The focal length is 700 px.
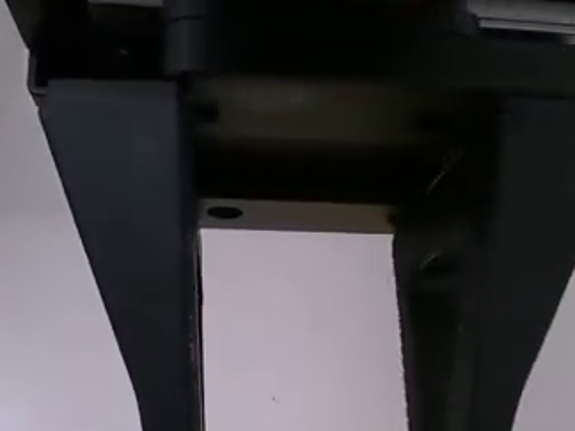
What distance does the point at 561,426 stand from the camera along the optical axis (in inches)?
12.02

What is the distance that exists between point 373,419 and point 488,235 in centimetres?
24.4

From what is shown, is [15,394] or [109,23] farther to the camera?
[15,394]

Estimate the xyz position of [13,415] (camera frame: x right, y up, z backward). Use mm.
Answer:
(-150, -110, -374)

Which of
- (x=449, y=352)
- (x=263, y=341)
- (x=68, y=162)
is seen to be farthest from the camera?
(x=263, y=341)

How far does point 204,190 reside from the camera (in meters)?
0.141

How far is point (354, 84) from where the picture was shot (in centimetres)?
10.4

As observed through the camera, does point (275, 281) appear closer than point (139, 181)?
No

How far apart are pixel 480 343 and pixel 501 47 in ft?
0.146

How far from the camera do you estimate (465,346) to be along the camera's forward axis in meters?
0.107

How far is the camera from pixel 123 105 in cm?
9.7

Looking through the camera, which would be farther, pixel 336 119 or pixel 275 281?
pixel 275 281

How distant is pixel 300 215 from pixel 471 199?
4.7 cm

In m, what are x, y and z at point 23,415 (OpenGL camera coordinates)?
(-0.144, -0.109, -0.373)

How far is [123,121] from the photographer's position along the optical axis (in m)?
0.097

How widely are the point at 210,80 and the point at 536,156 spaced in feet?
0.162

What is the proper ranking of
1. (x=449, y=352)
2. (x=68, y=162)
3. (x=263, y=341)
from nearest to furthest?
(x=68, y=162), (x=449, y=352), (x=263, y=341)

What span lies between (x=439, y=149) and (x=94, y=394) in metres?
0.295

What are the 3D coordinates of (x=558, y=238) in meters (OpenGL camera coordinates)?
(0.041, -0.004, -0.104)

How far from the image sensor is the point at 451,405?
0.358 feet

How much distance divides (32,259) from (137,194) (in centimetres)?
35.0

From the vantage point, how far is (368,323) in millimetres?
351

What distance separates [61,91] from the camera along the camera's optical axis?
0.096m
